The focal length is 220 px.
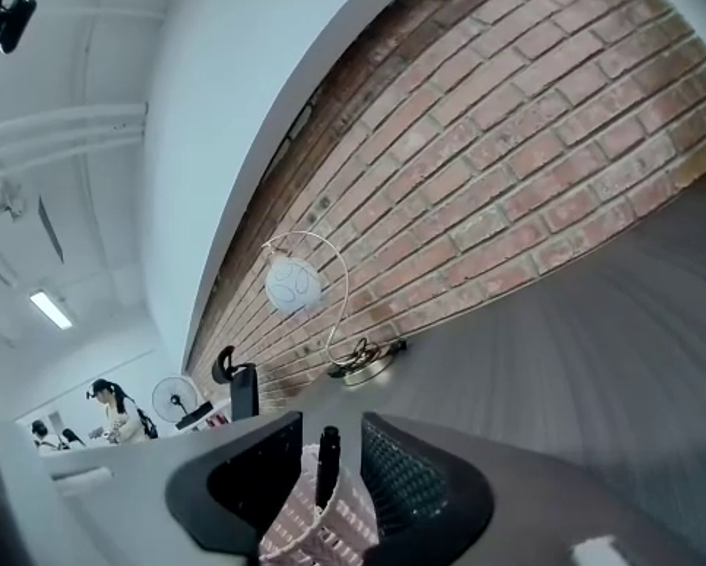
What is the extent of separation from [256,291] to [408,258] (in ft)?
2.36

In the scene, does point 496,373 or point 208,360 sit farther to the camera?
point 208,360

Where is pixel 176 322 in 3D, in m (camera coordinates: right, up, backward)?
(-1.704, -0.347, -1.719)

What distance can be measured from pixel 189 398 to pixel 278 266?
403.0cm

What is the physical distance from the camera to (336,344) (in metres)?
0.76

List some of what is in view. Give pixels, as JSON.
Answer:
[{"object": "pink perforated pen holder", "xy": [317, 562]}]

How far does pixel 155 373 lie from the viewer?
2747 mm

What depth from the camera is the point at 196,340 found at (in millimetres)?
1908

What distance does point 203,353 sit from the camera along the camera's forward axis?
1.90 metres

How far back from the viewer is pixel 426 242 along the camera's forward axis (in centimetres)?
50.1

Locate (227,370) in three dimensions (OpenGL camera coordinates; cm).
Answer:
(-54.9, -37.8, -82.3)

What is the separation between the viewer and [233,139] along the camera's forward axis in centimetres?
55.9

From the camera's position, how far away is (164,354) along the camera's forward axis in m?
2.99

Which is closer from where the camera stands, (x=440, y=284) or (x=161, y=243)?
(x=440, y=284)

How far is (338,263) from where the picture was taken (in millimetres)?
657

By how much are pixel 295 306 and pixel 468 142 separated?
1.659ft

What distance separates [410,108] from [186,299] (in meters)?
1.57

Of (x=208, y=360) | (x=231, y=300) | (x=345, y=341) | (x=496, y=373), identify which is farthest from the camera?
(x=208, y=360)
